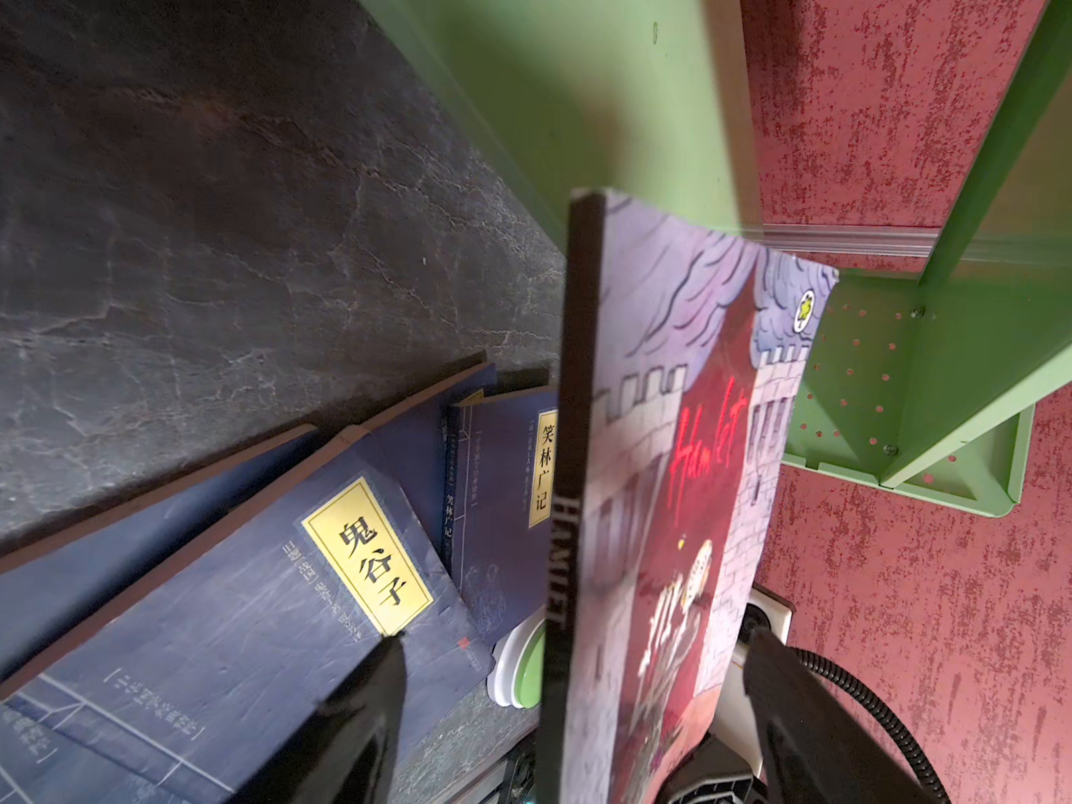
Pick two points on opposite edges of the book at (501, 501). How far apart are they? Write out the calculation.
True size ≈ 18.6 cm
Endpoints: (499, 639), (503, 394)
Size in the image = √((503 - 499)² + (639 - 394)²) = 245 px
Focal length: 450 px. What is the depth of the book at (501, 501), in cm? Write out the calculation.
Depth = focal length · true size / size in the image = 450 · 18.6 / 245 = 34.2 cm
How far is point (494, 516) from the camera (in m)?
0.33
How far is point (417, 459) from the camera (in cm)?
26.2
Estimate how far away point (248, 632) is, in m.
0.19
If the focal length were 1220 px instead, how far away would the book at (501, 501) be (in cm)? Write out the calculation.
Depth = focal length · true size / size in the image = 1220 · 18.6 / 245 = 92.6 cm
